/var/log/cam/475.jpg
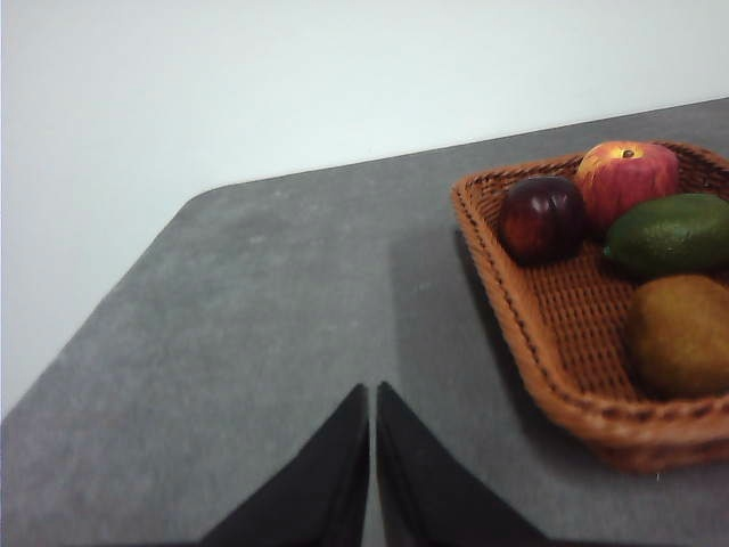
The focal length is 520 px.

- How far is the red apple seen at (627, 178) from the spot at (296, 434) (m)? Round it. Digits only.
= 0.28
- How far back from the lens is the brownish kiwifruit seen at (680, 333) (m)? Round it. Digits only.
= 0.24
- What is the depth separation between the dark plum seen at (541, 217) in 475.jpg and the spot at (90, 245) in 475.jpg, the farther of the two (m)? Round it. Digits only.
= 0.41
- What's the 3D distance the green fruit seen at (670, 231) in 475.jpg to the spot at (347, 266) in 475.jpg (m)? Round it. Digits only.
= 0.25
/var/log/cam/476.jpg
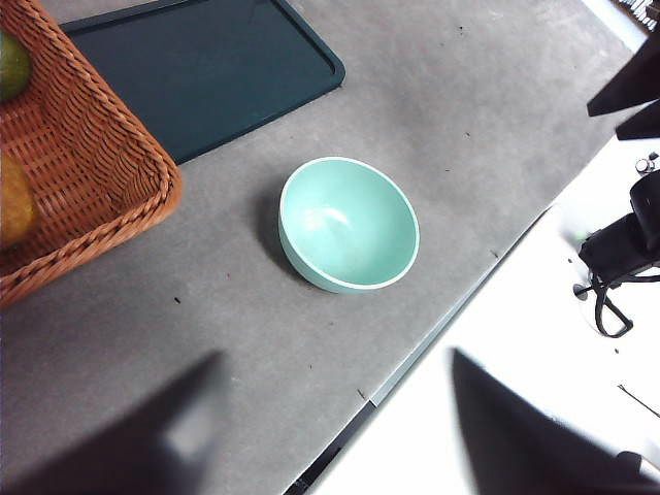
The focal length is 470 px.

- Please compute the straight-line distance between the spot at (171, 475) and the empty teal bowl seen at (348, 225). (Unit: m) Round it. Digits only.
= 0.36
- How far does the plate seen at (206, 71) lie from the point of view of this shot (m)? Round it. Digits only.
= 0.45
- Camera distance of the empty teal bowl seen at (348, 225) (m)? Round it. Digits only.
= 0.43
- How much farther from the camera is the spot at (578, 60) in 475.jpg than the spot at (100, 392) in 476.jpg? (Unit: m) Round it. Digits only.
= 0.37
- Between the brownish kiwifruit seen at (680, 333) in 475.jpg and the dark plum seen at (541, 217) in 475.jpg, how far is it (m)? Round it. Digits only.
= 0.14
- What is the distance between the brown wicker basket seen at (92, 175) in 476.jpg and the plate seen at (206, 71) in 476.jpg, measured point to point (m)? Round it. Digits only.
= 0.16
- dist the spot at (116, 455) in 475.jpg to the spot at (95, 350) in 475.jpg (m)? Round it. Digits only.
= 0.13
